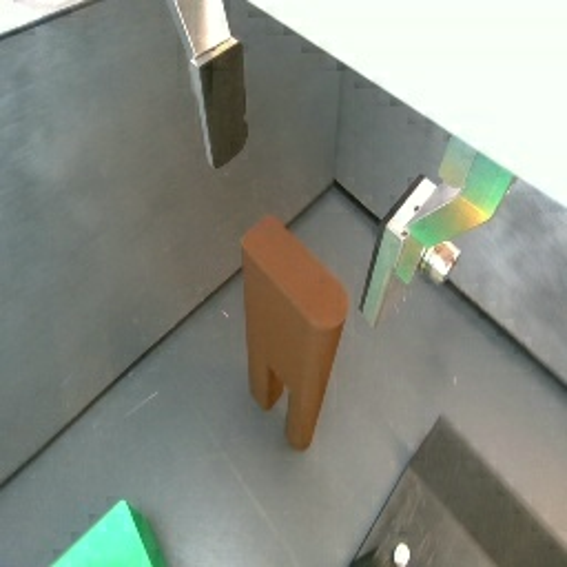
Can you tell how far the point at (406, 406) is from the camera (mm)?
305 millimeters.
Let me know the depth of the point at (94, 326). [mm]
288 millimeters.
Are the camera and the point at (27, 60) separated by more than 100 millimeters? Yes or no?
Yes.
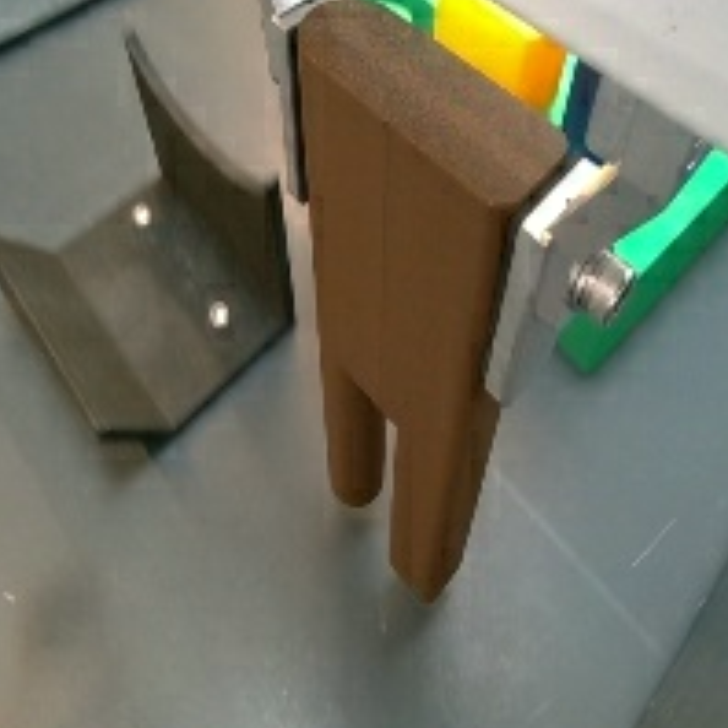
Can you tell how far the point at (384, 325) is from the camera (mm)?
152 millimeters.
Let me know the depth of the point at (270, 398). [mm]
289 millimeters.
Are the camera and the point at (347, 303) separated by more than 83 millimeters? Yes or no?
Yes.
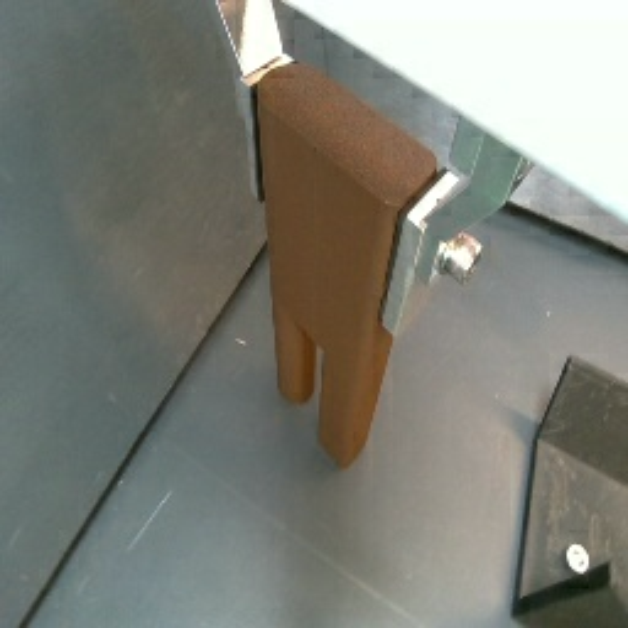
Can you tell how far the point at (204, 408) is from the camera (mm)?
240 millimeters.
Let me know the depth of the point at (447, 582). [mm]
197 millimeters.
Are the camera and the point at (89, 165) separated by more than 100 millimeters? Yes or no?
Yes.
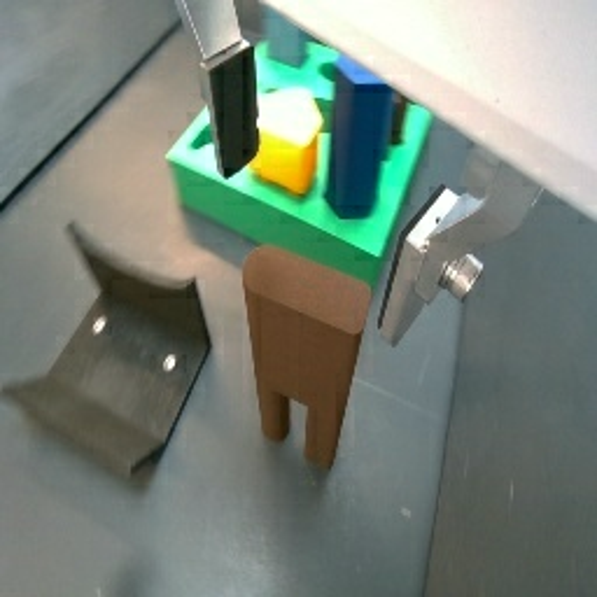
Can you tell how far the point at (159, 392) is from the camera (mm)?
305 millimeters.
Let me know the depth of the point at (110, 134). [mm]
472 millimeters.
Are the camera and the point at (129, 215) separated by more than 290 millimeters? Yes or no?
Yes.
